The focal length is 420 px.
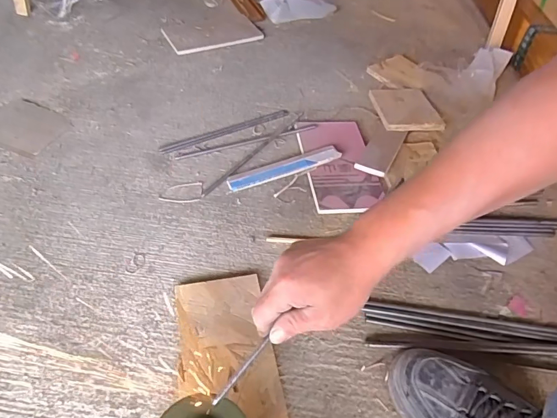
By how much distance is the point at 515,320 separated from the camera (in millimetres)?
552

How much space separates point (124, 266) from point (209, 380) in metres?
0.206

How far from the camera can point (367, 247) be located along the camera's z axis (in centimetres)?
34.3

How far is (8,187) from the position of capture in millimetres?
646

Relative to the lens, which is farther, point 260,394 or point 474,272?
point 474,272

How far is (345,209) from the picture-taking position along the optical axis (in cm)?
65.5

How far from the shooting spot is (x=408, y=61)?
0.977 meters

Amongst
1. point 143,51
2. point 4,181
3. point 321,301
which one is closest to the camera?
point 321,301

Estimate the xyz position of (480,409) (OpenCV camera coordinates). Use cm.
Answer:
(20.0, 19.9, 41.9)

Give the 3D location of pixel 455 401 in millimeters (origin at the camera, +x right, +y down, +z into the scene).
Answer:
(181, 198, 432)

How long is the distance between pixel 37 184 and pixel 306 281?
52.3 centimetres

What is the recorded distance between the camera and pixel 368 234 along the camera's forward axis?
0.350 m

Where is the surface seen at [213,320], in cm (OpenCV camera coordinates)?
(-8.0, 13.7, 50.7)

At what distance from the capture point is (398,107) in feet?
2.717

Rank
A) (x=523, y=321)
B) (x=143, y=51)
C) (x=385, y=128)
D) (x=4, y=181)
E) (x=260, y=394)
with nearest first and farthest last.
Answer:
(x=260, y=394) → (x=523, y=321) → (x=4, y=181) → (x=385, y=128) → (x=143, y=51)

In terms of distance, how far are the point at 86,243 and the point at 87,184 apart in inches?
4.86

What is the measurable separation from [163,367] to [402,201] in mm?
327

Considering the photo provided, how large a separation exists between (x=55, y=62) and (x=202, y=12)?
0.414 meters

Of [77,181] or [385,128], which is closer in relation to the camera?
[77,181]

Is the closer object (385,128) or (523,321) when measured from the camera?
(523,321)

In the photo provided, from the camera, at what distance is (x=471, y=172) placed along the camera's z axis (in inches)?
12.75

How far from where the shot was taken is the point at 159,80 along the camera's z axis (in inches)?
34.61

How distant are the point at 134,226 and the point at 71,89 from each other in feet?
1.343
